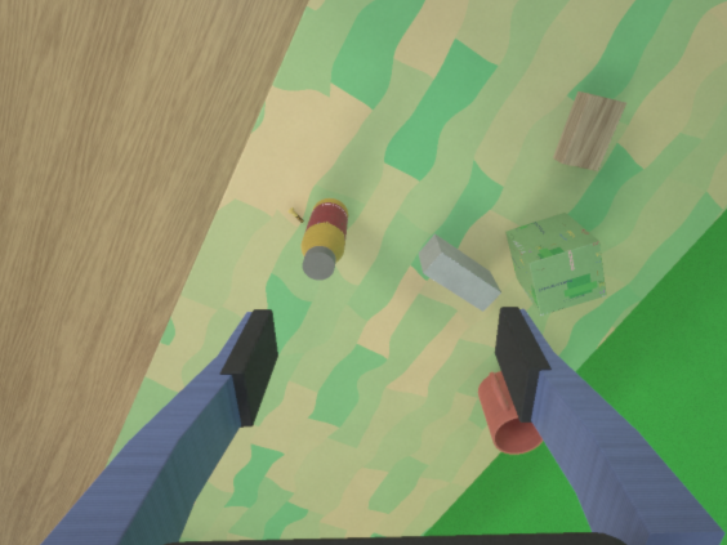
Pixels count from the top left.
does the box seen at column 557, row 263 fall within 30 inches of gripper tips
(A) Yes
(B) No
A
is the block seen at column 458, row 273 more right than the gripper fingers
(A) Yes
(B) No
A
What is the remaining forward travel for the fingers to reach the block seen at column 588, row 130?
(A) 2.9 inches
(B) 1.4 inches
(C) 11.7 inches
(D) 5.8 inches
C
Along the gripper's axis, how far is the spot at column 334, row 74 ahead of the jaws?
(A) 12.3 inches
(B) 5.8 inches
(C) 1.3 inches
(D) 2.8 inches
A
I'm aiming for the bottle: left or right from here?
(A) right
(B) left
B
